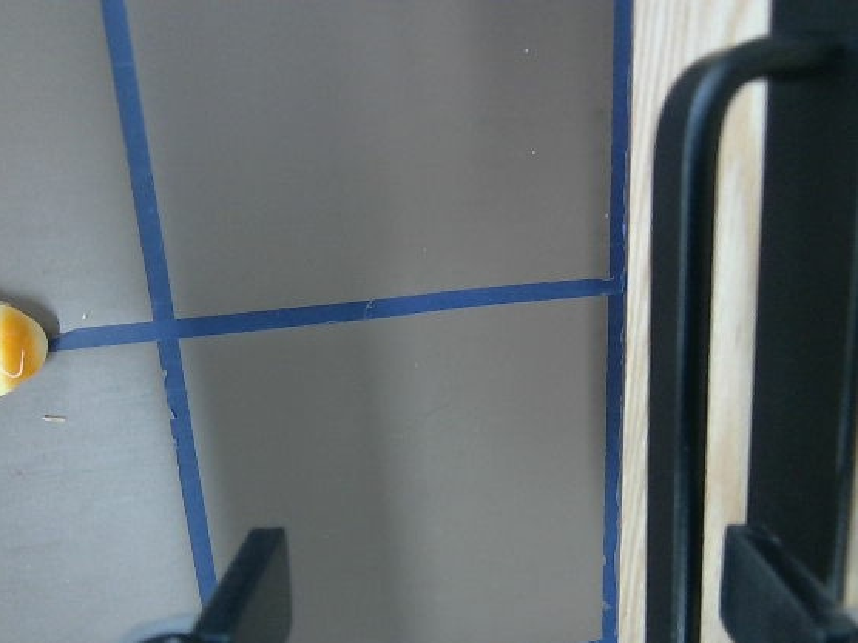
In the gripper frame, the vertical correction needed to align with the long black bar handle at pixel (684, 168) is 8 centimetres up.
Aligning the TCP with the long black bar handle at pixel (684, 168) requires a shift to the right.
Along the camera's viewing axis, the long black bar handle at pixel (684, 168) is 12 centimetres out.
